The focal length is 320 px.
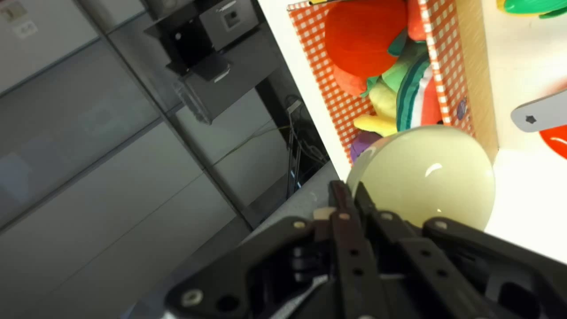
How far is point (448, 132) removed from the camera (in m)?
0.179

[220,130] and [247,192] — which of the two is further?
[247,192]

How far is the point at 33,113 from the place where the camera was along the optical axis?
228.0cm

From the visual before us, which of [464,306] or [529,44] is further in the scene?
[529,44]

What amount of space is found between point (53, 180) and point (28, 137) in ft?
1.149

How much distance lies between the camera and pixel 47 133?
2.349m

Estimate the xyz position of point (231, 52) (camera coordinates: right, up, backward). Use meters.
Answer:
(-0.323, 0.654, -1.985)

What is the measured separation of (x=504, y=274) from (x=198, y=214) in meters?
3.157

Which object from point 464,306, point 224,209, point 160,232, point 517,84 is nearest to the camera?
point 464,306

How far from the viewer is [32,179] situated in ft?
7.777

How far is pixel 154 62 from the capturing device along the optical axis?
2.582m

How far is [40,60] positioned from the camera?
2.220m

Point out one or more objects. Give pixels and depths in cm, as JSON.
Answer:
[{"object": "white bowl", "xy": [430, 177], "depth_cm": 18.4}]

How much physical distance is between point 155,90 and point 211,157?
0.767m

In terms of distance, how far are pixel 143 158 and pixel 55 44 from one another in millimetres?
996

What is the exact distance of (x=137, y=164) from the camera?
8.848ft

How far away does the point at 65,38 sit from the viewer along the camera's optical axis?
225.8 cm

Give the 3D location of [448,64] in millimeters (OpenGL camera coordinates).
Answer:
(143, 84, -283)
